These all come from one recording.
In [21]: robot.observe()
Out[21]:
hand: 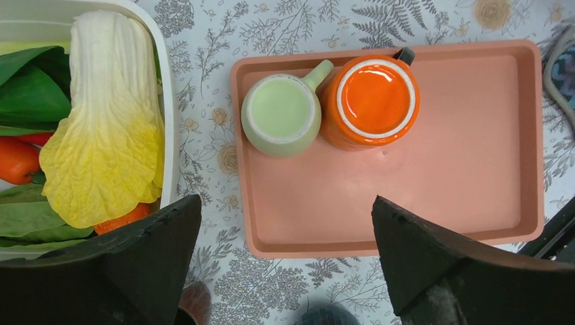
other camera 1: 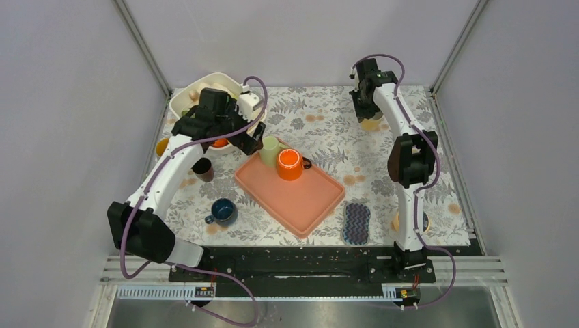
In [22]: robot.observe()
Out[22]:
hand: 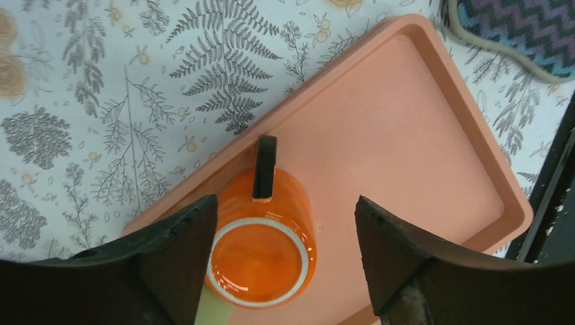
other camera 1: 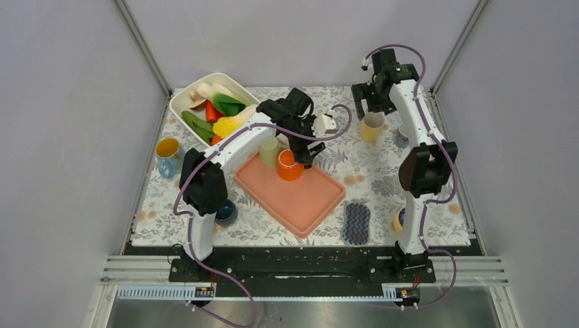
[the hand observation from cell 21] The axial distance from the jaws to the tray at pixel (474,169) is 0.136 metres.
